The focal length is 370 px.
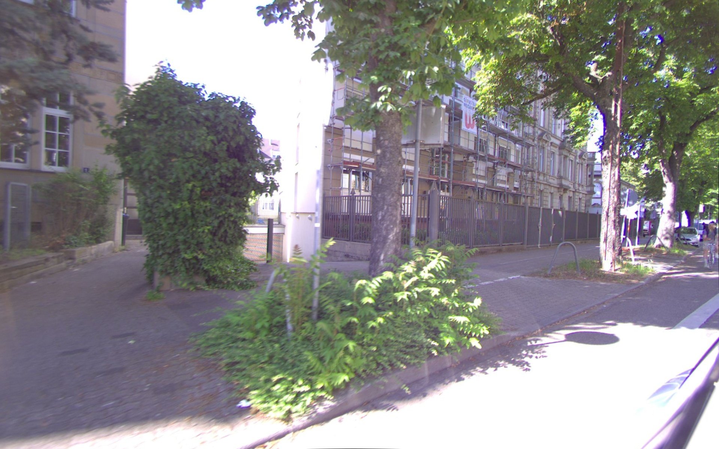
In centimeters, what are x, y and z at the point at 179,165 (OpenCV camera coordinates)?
(-245, -74, 522)

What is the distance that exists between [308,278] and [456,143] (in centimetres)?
1645

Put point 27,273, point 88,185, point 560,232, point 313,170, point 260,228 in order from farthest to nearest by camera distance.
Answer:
point 260,228
point 560,232
point 313,170
point 88,185
point 27,273

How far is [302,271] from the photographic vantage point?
850 cm

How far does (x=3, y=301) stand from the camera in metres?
5.18

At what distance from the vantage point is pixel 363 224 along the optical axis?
1464 centimetres

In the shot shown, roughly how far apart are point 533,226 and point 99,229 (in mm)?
16973

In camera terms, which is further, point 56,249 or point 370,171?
point 370,171

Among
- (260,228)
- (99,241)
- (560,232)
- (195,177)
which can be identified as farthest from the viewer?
(260,228)

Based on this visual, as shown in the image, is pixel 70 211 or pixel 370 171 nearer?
pixel 70 211

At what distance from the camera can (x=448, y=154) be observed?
23822 mm

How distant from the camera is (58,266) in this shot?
7413 mm

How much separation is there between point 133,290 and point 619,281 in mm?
10886

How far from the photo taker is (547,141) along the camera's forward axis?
33.9 m

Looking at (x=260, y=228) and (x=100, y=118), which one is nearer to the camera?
(x=100, y=118)

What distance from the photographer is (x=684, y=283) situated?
971 centimetres

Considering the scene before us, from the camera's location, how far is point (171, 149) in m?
5.56

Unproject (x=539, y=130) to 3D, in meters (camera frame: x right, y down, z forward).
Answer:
(14.93, -6.96, 30.04)

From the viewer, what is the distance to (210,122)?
226 inches

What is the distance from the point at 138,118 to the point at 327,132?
358cm

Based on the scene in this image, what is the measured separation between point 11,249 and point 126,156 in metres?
3.98

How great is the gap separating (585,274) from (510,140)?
838 inches

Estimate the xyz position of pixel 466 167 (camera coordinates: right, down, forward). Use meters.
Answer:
(7.36, -3.36, 24.42)
